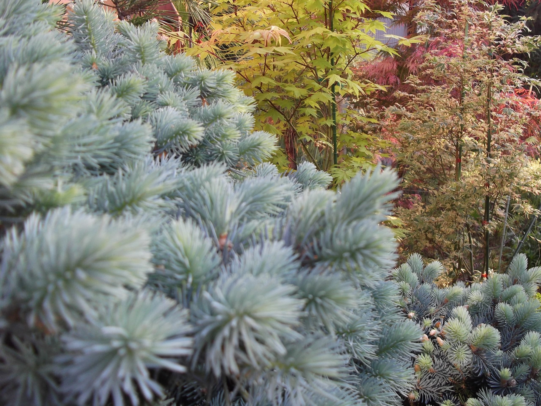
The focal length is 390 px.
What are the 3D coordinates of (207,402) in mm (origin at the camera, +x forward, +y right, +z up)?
(519, -84, -264)

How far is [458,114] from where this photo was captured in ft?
9.60

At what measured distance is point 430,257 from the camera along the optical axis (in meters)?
3.87

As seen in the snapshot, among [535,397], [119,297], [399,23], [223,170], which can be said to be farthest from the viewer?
[399,23]

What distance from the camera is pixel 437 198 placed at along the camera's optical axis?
324cm

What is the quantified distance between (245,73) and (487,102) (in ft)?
5.90

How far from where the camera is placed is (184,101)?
2.68 feet

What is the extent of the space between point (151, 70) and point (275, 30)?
1.65m

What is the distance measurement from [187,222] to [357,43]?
273 centimetres

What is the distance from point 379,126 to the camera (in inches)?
150

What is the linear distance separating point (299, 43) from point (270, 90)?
1.83 ft

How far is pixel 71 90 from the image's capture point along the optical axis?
361 millimetres

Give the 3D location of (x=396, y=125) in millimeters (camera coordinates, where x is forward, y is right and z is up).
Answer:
(3666, 1174, 721)

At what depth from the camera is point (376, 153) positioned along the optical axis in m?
3.30

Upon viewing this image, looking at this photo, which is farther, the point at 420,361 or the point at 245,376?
the point at 420,361

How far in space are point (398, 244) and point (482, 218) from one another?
10.4 ft

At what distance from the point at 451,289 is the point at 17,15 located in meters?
1.43

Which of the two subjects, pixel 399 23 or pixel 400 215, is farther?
pixel 399 23

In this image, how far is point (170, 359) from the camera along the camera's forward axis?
1.17 feet

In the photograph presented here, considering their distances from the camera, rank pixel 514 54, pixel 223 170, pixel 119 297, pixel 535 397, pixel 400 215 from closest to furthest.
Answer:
pixel 119 297, pixel 223 170, pixel 535 397, pixel 400 215, pixel 514 54

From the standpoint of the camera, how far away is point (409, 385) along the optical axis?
2.81 ft

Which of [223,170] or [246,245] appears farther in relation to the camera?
[223,170]

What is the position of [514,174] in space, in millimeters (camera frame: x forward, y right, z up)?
(2686, 1673, 195)
